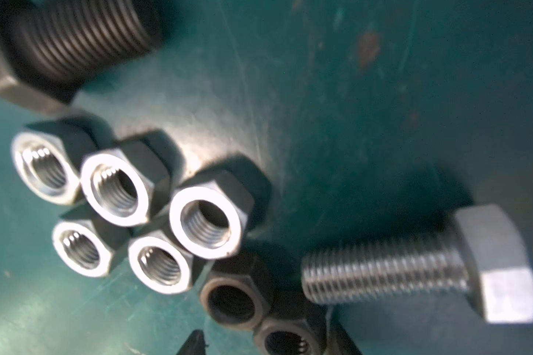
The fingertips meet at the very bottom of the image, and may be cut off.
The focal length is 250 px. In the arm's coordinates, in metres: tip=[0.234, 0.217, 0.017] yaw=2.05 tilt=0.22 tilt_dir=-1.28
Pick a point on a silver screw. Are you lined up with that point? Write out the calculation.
Silver screw: at (392, 271)
Going straight down, the gripper lands at: (266, 354)
Gap right in the image: about 0.032 m
Gap up in the image: about 0.047 m
Image right, in the arm's axes = (cos(yaw), sin(yaw)) = (cos(2.05), sin(2.05)) = (-0.461, 0.887)
Image up, in the arm's axes = (-sin(yaw), cos(yaw)) = (-0.887, -0.461)
Move = gap right * image right + gap up * image up = 0.032 * (-0.461, 0.887) + 0.047 * (-0.887, -0.461) = (-0.056, 0.007) m
Goal = tip + move = (0.234, 0.217) + (-0.056, 0.007) = (0.178, 0.224) m
Distance to move = sqrt((-0.056)^2 + 0.007^2) = 0.056 m
Lined up (within 0.02 m)? 0.056 >= 0.02, so no
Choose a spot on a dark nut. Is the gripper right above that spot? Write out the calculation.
Dark nut: at (290, 345)
Going straight down, the gripper lands at: (266, 354)
Gap right in the image: about 0.009 m
Gap up in the image: about 0.008 m
Image right, in the arm's axes = (cos(yaw), sin(yaw)) = (cos(2.05), sin(2.05)) = (-0.461, 0.887)
Image up, in the arm's axes = (-sin(yaw), cos(yaw)) = (-0.887, -0.461)
Move = gap right * image right + gap up * image up = 0.009 * (-0.461, 0.887) + 0.008 * (-0.887, -0.461) = (-0.011, 0.004) m
Goal = tip + move = (0.234, 0.217) + (-0.011, 0.004) = (0.223, 0.221) m
Distance to move = sqrt((-0.011)^2 + 0.004^2) = 0.012 m
Lined up (within 0.02 m)? 0.012 < 0.02, so yes
